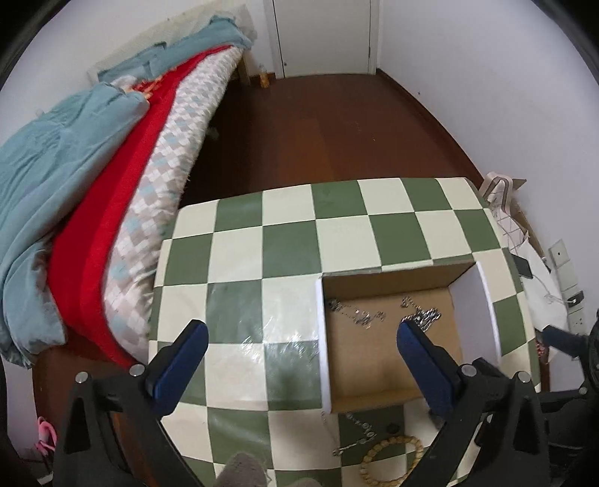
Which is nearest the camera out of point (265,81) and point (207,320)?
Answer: point (207,320)
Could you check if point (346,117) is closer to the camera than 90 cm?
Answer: no
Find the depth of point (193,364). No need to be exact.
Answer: 9 cm
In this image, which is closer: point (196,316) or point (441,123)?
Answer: point (196,316)
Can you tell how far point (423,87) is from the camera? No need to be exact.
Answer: 106 cm
